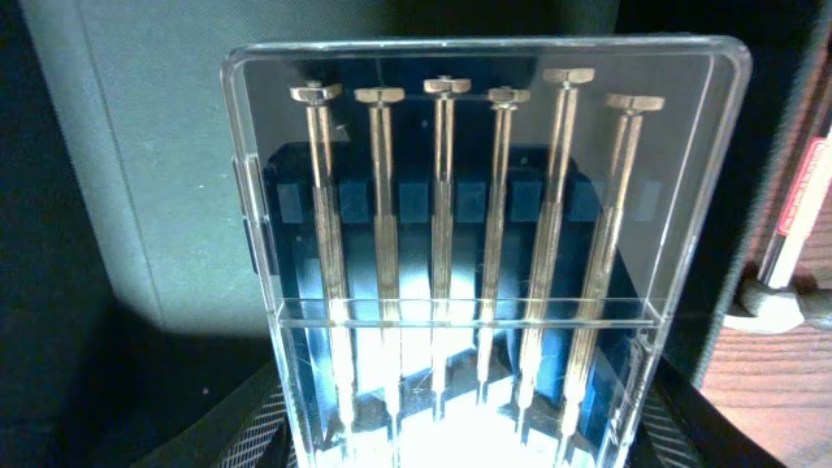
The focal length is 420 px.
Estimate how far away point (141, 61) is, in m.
0.141
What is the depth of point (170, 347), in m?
0.184
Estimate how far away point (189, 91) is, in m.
0.145
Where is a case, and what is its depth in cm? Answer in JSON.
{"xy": [477, 173], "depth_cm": 6.6}
